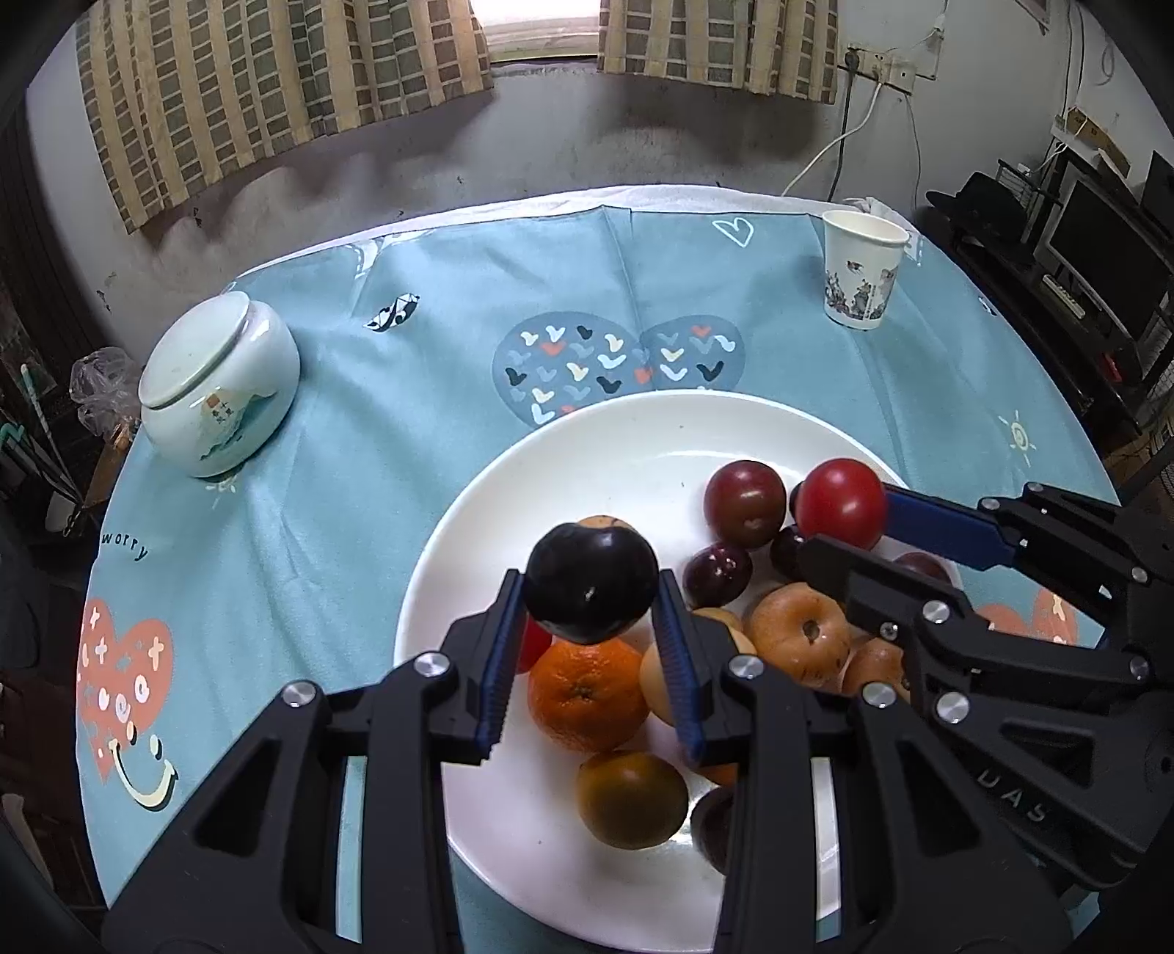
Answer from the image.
(1) Seen from the camera, which is farther off, the counter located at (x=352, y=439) or the dark plum? Answer in a sentence.
Solution: The counter is farther.
(2) The dark plum width in centimetres? Tell me briefly.
Solution: roughly 3.4cm
(3) Which one is less deep in the scene, the paper cup or the lidded jar? Answer in a sentence.
Solution: The lidded jar is in front.
(4) I'm trying to figure out if the orange or the white plate is closer to the camera. Which? Answer in a sentence.
Solution: The orange is closer to the camera.
